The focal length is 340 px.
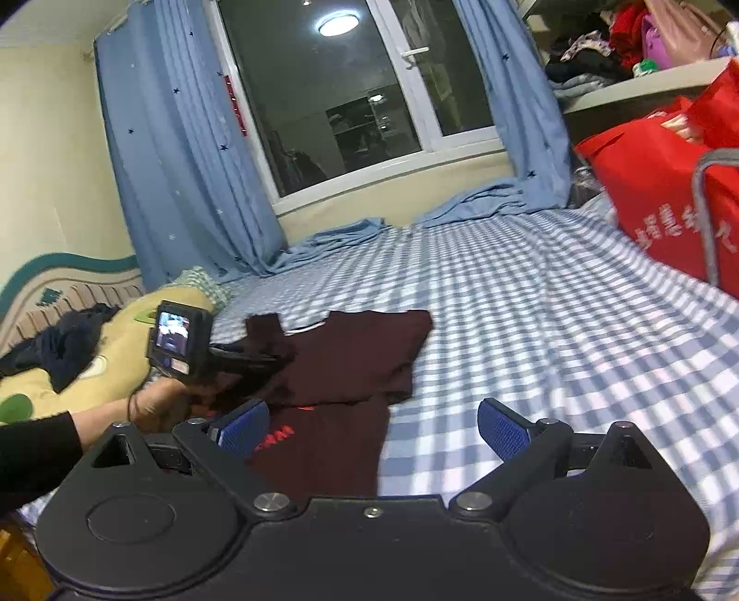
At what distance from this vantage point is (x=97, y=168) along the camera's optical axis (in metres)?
1.375

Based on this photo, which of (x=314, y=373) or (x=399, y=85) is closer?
(x=314, y=373)

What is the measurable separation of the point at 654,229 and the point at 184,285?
4.463 ft

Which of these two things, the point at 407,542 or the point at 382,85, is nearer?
the point at 407,542

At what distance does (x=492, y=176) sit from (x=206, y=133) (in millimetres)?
1305

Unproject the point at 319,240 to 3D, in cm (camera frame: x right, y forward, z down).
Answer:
(-24.3, 151.6, -35.5)

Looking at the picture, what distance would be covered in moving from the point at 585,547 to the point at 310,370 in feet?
1.733

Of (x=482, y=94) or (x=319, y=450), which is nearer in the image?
(x=319, y=450)

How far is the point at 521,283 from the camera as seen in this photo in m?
0.601

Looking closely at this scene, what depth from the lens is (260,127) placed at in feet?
5.072

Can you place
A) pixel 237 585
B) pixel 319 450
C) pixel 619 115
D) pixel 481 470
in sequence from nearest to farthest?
pixel 237 585 → pixel 481 470 → pixel 319 450 → pixel 619 115

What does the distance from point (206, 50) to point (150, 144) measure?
0.591 m

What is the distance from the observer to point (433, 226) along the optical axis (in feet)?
4.311

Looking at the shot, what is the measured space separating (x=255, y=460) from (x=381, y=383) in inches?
7.23

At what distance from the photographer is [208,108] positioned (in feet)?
4.009

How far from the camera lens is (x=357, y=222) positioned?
153.9 cm

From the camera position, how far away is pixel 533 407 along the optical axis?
0.319m

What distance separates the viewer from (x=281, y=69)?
140.3cm

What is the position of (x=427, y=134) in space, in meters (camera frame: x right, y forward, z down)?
(0.250, 1.427, -0.857)

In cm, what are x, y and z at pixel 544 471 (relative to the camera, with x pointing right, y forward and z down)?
(3.8, 6.5, 3.4)

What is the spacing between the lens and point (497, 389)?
369 millimetres

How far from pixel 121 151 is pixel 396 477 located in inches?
84.42

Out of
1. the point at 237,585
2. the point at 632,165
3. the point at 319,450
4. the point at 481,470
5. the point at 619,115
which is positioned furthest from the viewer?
the point at 619,115
